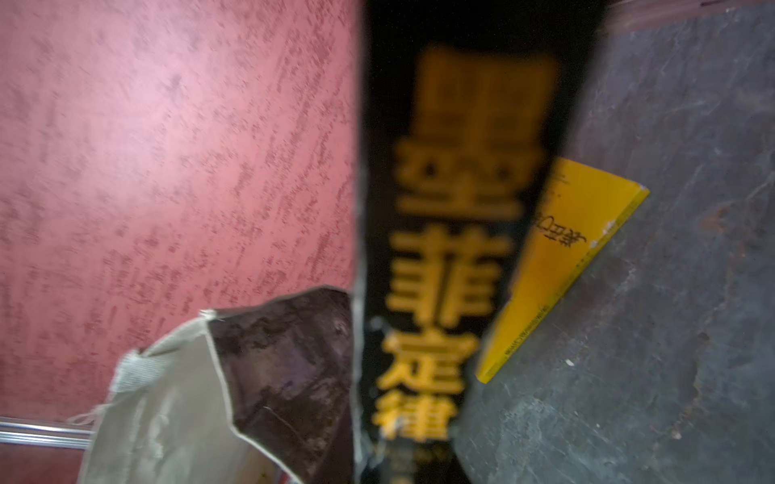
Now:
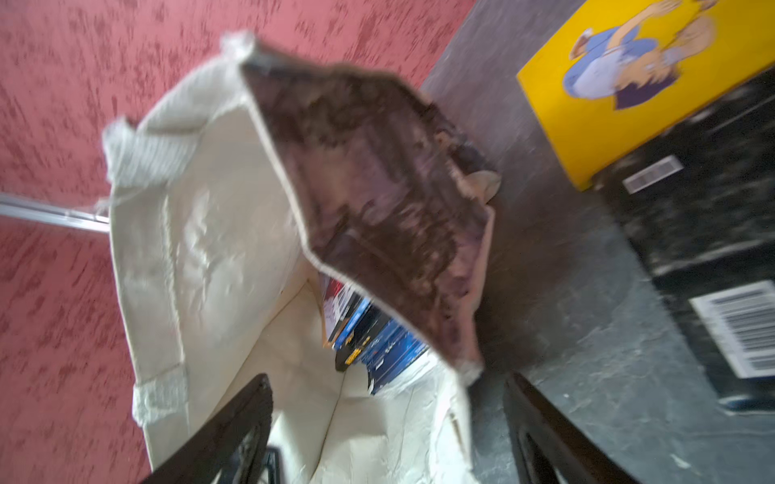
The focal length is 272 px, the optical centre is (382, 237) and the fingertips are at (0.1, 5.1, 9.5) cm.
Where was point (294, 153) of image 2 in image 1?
[230, 361]
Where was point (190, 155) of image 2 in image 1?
[169, 364]
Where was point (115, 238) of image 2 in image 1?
[97, 437]
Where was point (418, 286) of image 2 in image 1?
[313, 444]
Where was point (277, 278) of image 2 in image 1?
[225, 469]
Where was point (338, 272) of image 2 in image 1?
[249, 437]
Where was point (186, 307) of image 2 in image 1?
out of view
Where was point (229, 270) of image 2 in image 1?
[179, 461]
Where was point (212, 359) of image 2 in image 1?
out of view
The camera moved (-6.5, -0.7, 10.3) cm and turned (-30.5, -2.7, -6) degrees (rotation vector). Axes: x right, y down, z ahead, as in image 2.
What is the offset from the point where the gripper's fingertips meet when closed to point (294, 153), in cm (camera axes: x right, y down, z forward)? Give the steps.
Same point in image 1: (230, 361)
Lens distortion: small, but non-square pixels can throw off triangulation
Depth by eye ~ 11.1 cm
Right of the camera ~ -3.6 cm
Down from the camera ~ -3.2 cm
Offset = (right, down, depth) - fingertips = (-3.6, -3.2, 11.1) - (0.1, 5.1, 9.5) = (-3.7, -8.3, 1.6) cm
Between the fingers? no
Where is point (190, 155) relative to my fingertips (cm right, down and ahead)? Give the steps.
Same point in image 1: (169, 364)
Lens distortion: small, but non-square pixels can throw off triangulation
Depth by eye ~ 15.1 cm
Right of the camera ~ -10.7 cm
Down from the camera ~ -4.3 cm
Offset = (right, down, depth) - fingertips = (-10.7, -4.3, 15.1) - (0.1, 5.1, 9.5) = (-10.8, -9.4, 5.6) cm
Between the fingers? no
